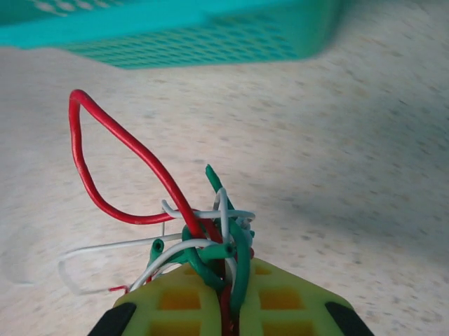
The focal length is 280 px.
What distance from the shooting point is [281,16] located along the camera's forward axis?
0.127 m

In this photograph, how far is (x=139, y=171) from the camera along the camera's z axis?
24.2 cm

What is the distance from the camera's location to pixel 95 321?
23.3 centimetres

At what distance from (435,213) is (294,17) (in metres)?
0.128

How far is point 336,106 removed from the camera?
0.593ft

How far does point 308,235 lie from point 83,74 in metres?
0.287

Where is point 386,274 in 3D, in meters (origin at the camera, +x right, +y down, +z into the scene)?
(0.090, 0.058, 0.153)

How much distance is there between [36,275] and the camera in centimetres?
27.4

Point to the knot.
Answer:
(223,241)

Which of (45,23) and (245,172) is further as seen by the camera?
(245,172)

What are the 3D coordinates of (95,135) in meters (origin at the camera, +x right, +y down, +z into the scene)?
(-0.130, -0.035, 0.275)

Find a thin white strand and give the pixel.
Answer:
(105, 246)

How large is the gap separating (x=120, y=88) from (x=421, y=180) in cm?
26.1

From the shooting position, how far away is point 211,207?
0.206 metres

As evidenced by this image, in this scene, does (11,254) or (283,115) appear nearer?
(283,115)

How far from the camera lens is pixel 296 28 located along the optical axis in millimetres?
141

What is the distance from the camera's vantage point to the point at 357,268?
15.9 cm

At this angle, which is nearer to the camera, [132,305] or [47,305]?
[132,305]

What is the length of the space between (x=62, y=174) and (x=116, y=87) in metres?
0.107
